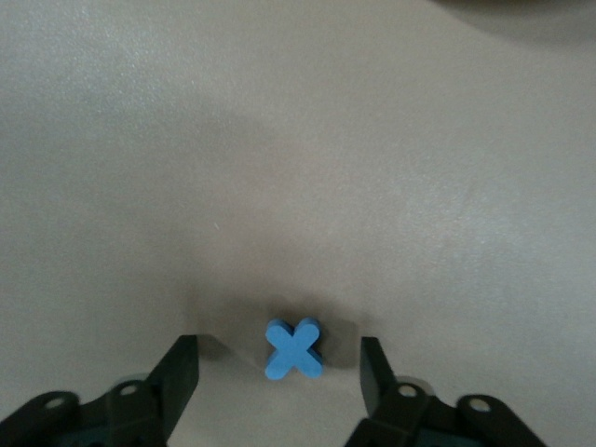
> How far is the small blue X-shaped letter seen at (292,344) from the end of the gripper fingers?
The distance from the fingertips to the small blue X-shaped letter seen at (292,344) is 2.3 centimeters.
